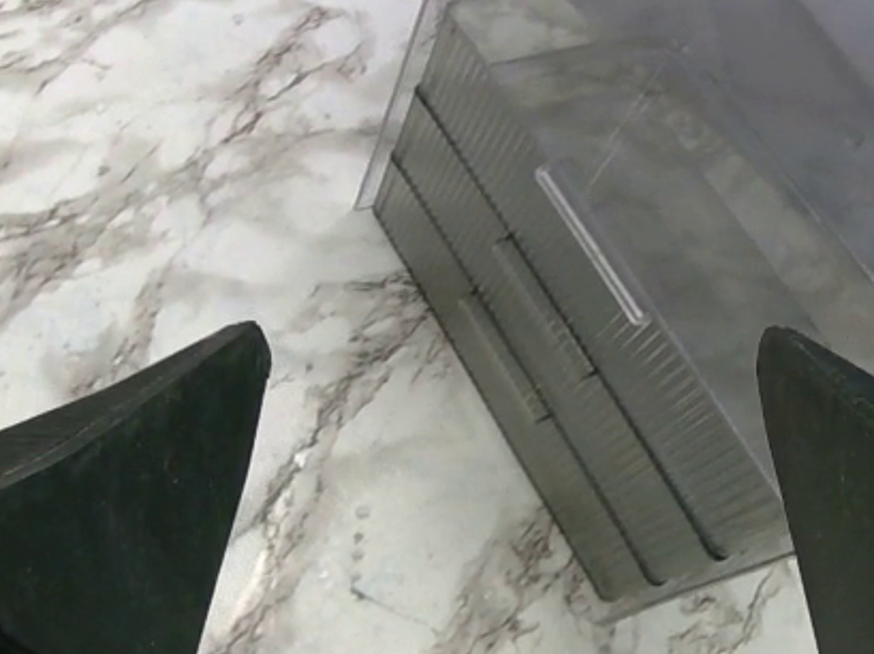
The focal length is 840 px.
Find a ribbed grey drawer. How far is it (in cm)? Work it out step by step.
Position in the image: (552, 466)
Opposite edges: (385, 183), (629, 596)
Size in the image = sqrt((629 - 385)^2 + (596 - 183)^2) = 480 px
True size ≈ 23.6 cm
Distance from the camera = focal length * true size / size in the image = 840 * 23.6 / 480 = 41.3 cm
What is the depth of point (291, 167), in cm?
46.4
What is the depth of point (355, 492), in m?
0.39
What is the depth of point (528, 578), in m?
0.40
